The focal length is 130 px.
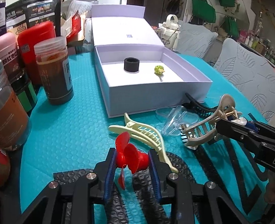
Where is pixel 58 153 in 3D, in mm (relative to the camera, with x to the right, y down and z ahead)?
(-107, 55, 143)

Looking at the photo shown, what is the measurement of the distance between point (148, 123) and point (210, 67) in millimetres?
446

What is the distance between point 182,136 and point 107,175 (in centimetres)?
14.6

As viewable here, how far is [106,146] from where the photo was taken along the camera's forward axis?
0.17m

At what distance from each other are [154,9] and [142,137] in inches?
142.02

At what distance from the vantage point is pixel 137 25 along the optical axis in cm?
39.9

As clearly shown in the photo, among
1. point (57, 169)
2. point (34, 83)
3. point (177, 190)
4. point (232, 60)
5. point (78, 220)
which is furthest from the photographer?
point (232, 60)

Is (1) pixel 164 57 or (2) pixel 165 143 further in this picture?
(1) pixel 164 57

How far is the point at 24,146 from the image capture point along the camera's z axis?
0.14 m

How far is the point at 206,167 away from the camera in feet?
0.52

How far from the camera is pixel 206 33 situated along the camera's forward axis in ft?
2.15

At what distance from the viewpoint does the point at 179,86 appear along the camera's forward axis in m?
0.21

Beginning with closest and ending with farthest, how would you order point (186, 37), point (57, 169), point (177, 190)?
1. point (177, 190)
2. point (57, 169)
3. point (186, 37)

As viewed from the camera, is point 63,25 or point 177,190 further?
point 63,25

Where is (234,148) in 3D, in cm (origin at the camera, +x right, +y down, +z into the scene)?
(18.8, 6.7, 18.7)

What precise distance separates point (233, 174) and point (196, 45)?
0.83 meters

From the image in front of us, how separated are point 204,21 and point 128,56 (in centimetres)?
196.7

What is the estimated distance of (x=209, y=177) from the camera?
145 mm

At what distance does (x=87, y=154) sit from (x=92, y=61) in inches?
11.52

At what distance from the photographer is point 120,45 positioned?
1.078 feet

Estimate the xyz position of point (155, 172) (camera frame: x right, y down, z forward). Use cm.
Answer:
(1.3, 4.3, 8.3)

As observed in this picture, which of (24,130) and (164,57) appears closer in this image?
(24,130)

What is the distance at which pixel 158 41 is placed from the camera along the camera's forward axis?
37.9 cm
